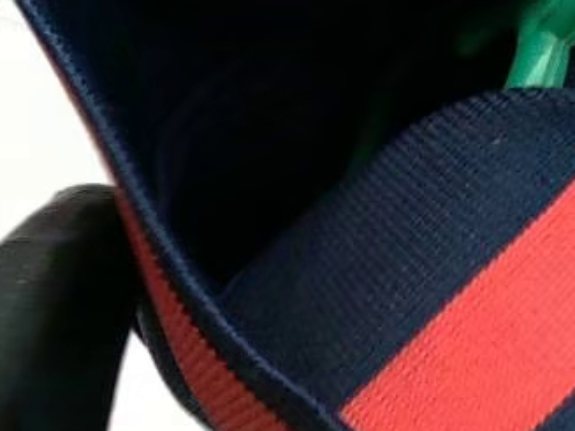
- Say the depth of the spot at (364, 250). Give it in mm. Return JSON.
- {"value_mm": 68}
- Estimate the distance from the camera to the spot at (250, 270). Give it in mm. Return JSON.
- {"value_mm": 74}
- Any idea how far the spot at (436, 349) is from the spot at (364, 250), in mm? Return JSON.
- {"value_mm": 11}
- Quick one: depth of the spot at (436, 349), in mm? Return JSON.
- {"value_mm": 64}
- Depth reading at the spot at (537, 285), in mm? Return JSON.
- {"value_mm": 66}
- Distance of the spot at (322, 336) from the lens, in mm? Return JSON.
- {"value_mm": 66}
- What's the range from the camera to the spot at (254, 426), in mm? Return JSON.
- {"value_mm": 67}
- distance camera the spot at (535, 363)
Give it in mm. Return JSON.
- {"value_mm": 64}
